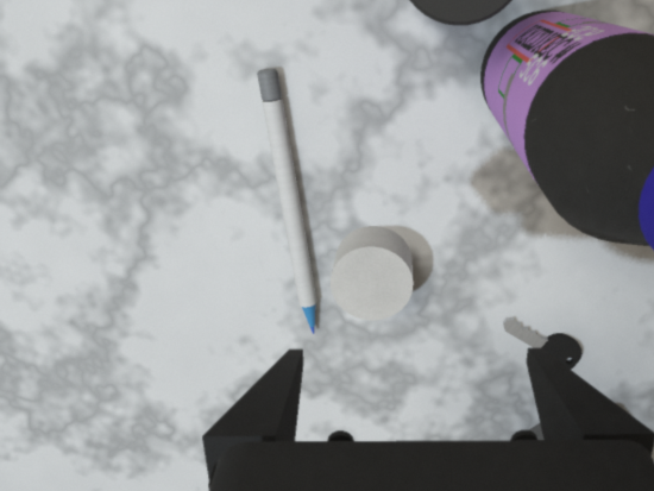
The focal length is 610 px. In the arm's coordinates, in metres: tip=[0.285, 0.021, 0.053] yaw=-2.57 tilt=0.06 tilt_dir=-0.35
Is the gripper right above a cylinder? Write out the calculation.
Cylinder: pixel (372, 274)
Going straight down, the gripper lands at: (408, 189)
Gap right in the picture ~ -0.016 m
Gap up in the picture ~ -0.032 m
Picture right, in the arm's axes = (cos(yaw), sin(yaw)) = (cos(-2.57), sin(-2.57)) = (-0.841, -0.541)
Picture up, in the arm's axes = (-sin(yaw), cos(yaw)) = (0.541, -0.841)
Move = gap right * picture right + gap up * picture up = -0.016 * (-0.841, -0.541) + (-0.032) * (0.541, -0.841) = (-0.004, 0.036) m
New position = tip + move = (0.285, 0.021) + (-0.004, 0.036) = (0.281, 0.057) m
Distance to move = sqrt((-0.004)**2 + 0.036**2) = 0.036 m
Lined up (within 0.02 m)? 0.036 >= 0.02, so no
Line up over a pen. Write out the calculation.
Pen: pixel (288, 190)
Going straight down, the gripper lands at: (408, 189)
Gap right in the picture ~ -0.056 m
Gap up in the picture ~ 0.002 m
Picture right, in the arm's axes = (cos(yaw), sin(yaw)) = (cos(-2.57), sin(-2.57)) = (-0.841, -0.541)
Picture up, in the arm's axes = (-sin(yaw), cos(yaw)) = (0.541, -0.841)
Move = gap right * picture right + gap up * picture up = -0.056 * (-0.841, -0.541) + 0.002 * (0.541, -0.841) = (0.048, 0.029) m
New position = tip + move = (0.285, 0.021) + (0.048, 0.029) = (0.333, 0.050) m
Distance to move = sqrt(0.048**2 + 0.029**2) = 0.056 m
Lined up already (within 0.02 m)? 0.056 >= 0.02, so no
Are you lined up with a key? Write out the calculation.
Key: pixel (551, 342)
Going straight down, the gripper lands at: (408, 189)
Gap right in the picture ~ 0.075 m
Gap up in the picture ~ -0.081 m
Picture right, in the arm's axes = (cos(yaw), sin(yaw)) = (cos(-2.57), sin(-2.57)) = (-0.841, -0.541)
Picture up, in the arm's axes = (-sin(yaw), cos(yaw)) = (0.541, -0.841)
Move = gap right * picture right + gap up * picture up = 0.075 * (-0.841, -0.541) + (-0.081) * (0.541, -0.841) = (-0.107, 0.028) m
New position = tip + move = (0.285, 0.021) + (-0.107, 0.028) = (0.178, 0.049) m
Distance to move = sqrt((-0.107)**2 + 0.028**2) = 0.111 m
Lined up (within 0.02 m)? 0.111 >= 0.02, so no
